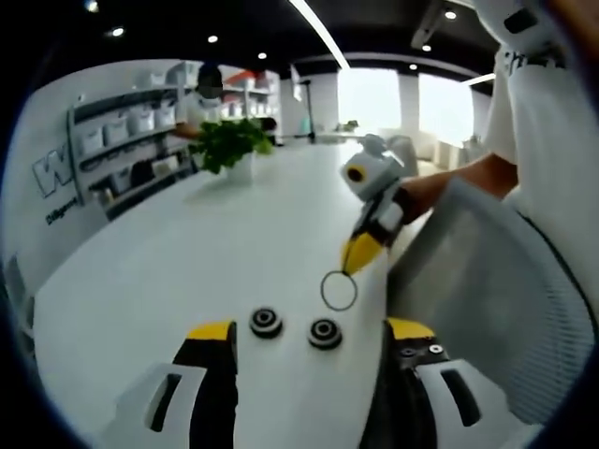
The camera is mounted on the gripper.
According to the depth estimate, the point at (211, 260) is 37.3 centimetres from the camera.
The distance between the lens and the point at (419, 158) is 420.5 centimetres.
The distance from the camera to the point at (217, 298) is 28.6 centimetres.
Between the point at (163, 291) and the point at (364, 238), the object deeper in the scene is the point at (163, 291).
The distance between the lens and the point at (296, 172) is 89.9 centimetres.
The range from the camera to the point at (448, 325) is 15.6 centimetres.
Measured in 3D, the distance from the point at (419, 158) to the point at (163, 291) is 538.0 centimetres.
